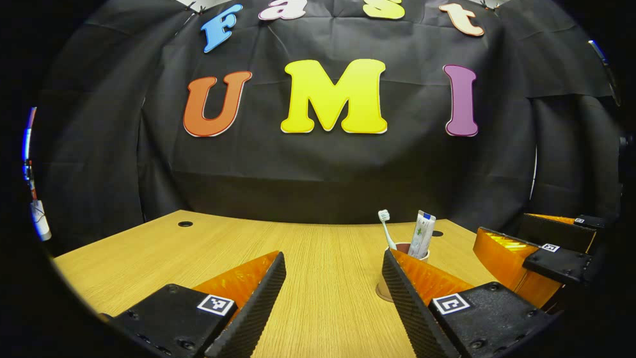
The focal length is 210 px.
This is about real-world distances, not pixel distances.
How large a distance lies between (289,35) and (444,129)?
73.6cm

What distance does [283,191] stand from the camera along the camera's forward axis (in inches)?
26.41

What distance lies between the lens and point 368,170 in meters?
0.645

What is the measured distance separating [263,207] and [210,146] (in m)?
0.313

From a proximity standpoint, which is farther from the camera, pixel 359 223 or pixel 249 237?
pixel 359 223

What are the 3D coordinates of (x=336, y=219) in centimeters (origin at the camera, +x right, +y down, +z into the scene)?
(6.1, 16.0, 68.9)

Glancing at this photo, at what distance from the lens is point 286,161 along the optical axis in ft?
2.160

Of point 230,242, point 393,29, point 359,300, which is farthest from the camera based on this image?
point 393,29

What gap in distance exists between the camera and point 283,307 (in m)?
0.265

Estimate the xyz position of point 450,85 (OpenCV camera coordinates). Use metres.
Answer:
(0.468, -0.382, 0.549)

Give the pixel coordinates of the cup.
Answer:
(405,248)

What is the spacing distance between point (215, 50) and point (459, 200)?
1.242 meters

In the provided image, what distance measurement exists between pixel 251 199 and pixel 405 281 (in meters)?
0.656

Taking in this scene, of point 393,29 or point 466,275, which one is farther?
point 393,29

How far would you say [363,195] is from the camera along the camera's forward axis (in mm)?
667

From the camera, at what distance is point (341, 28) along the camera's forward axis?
615mm

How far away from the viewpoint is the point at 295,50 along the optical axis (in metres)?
0.640

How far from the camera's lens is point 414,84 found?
59.1 centimetres
